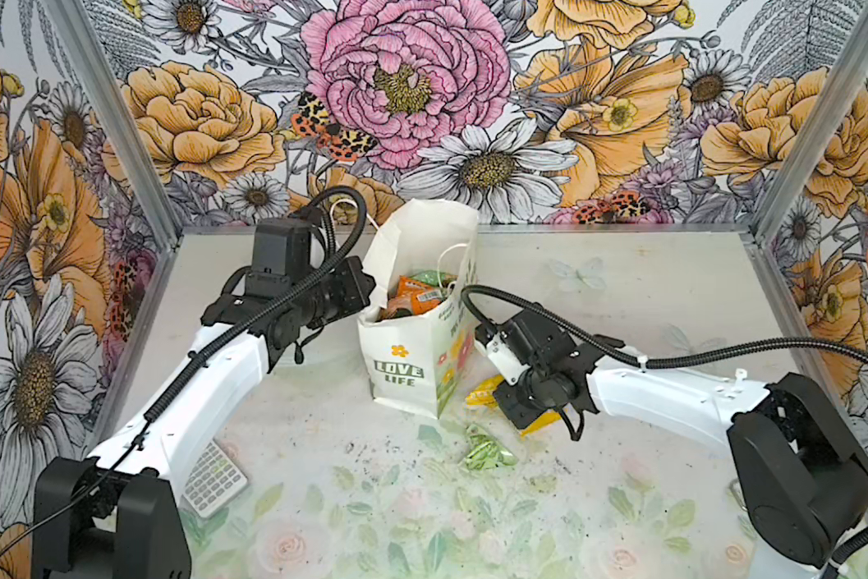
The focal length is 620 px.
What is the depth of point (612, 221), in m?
1.279
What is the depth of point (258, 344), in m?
0.586
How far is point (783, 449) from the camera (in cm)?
48.6
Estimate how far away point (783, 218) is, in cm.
122.6
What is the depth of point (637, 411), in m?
0.626
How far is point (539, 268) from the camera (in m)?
1.211
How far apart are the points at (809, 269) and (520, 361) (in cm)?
69.0
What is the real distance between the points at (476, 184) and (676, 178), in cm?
38.0
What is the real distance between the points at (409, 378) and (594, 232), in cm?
58.0
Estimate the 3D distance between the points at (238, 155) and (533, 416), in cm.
71.8
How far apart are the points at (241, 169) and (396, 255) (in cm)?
44.1
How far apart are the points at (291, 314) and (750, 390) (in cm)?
43.6
